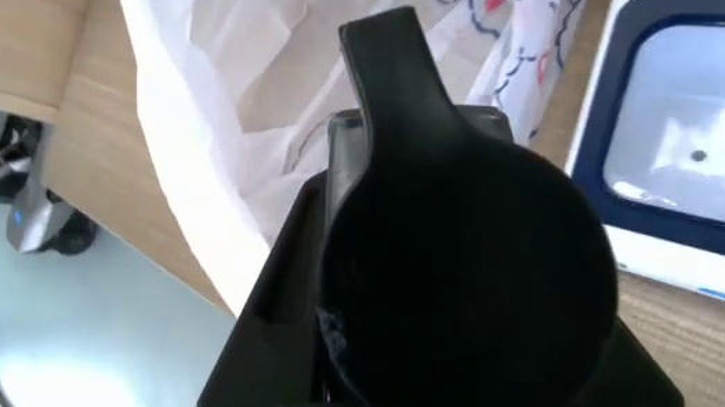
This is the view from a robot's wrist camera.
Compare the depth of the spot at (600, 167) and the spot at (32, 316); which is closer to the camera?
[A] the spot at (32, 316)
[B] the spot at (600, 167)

[B]

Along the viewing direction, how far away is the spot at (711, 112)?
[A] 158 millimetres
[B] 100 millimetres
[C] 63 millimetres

[A]

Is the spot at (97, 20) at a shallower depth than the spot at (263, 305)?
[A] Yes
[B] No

[B]

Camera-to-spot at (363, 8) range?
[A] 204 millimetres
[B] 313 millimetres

[B]

